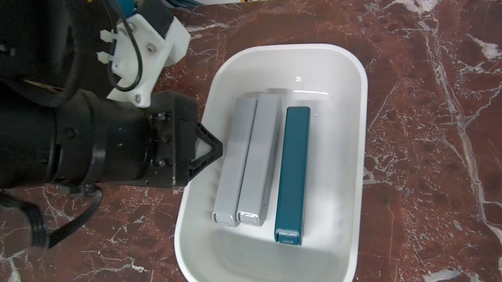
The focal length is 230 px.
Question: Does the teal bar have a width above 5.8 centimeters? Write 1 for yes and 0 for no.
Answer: 0

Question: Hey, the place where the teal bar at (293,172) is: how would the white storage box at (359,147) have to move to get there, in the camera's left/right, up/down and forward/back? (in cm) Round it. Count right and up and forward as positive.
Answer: -5, -2, +4

